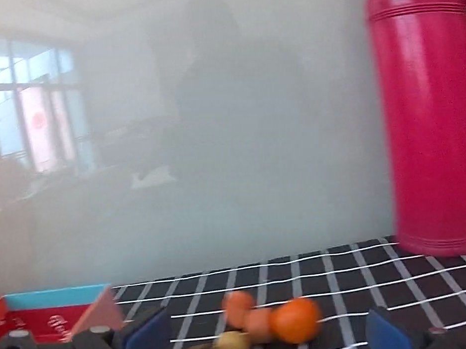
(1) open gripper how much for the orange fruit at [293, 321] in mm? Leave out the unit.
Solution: 43
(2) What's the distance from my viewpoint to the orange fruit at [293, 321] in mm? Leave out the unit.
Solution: 294
